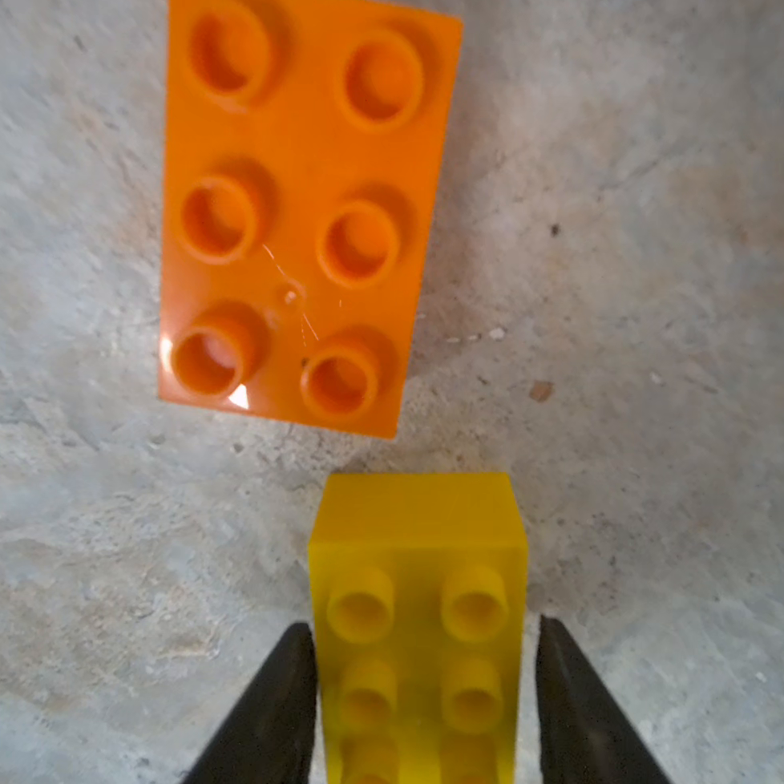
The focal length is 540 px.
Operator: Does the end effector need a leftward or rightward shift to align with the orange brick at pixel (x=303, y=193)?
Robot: Left.
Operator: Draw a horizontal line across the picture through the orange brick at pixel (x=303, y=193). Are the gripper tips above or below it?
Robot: Below.
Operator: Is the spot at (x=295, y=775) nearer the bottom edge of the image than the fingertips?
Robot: Yes.
